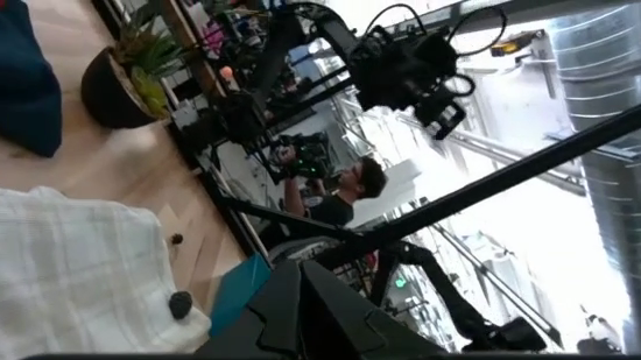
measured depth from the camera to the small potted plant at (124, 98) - 45 cm
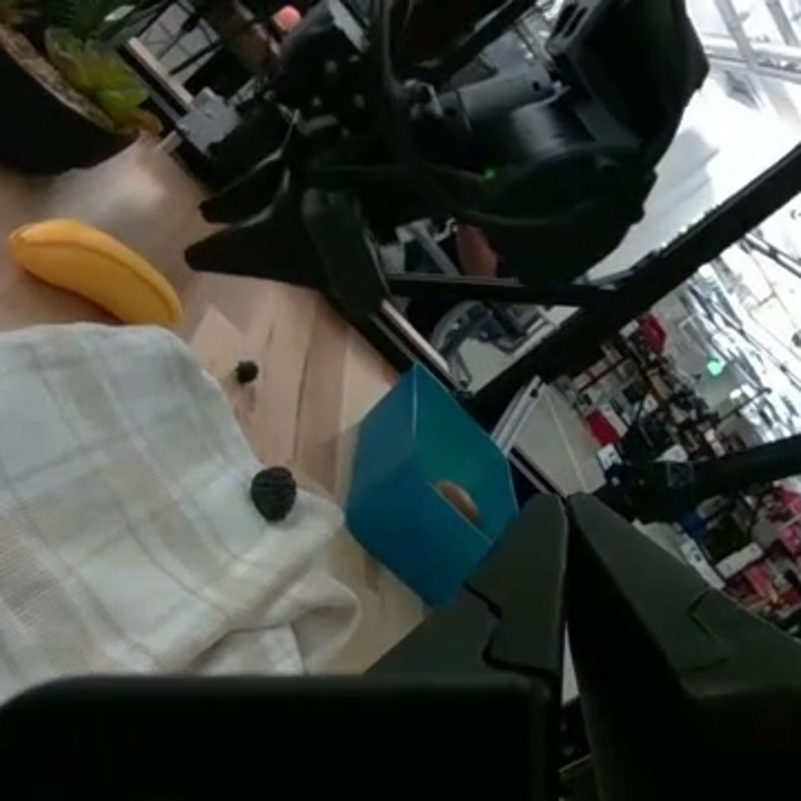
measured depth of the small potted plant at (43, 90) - 39 cm
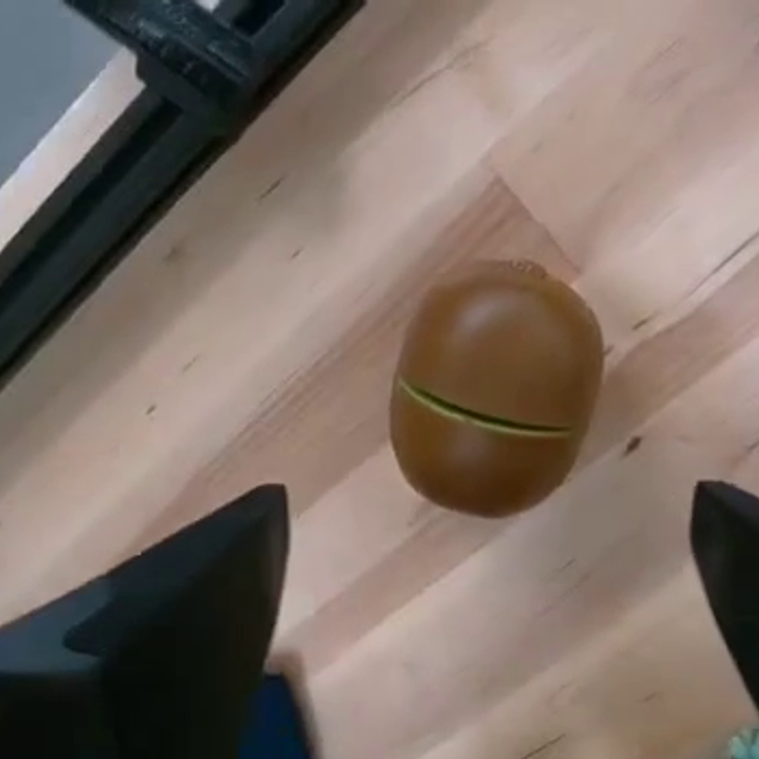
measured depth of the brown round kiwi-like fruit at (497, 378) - 16 cm
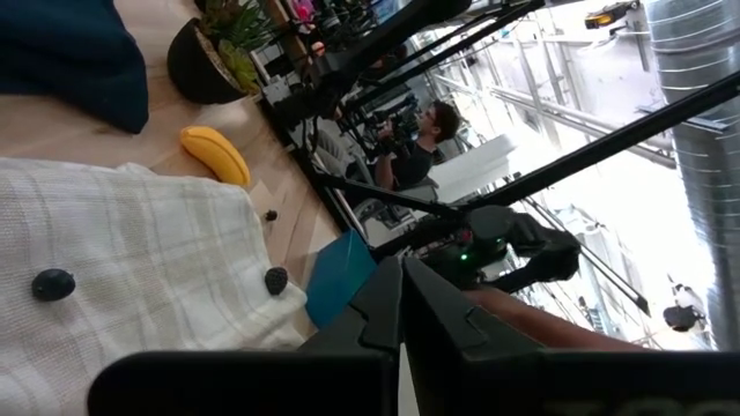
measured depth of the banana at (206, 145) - 40 cm
